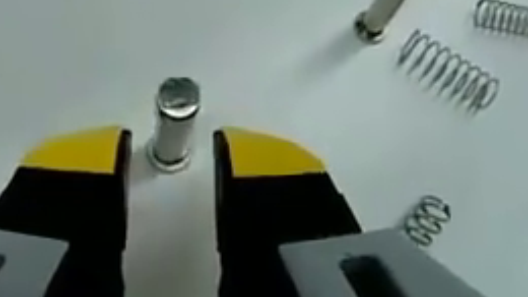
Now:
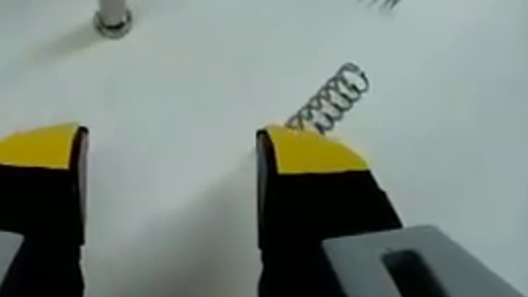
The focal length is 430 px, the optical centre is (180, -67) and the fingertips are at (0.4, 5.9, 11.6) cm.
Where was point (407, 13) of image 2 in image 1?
[495, 115]
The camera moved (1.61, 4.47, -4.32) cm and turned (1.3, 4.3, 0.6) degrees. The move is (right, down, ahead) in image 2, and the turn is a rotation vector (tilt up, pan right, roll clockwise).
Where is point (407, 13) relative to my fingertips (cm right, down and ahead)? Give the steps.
In image 1: (495, 115)
Lens distortion: too large to triangulate
Depth by eye ~ 20.2 cm
Right of the camera ~ 12.0 cm
Down from the camera ~ 4.2 cm
From the fingertips = (right, down, depth) - fingertips = (12.0, 4.2, 20.2) - (0.4, 5.9, 11.6) = (11.6, -1.7, 8.6) cm
Would the fingertips close on that exact spot? no
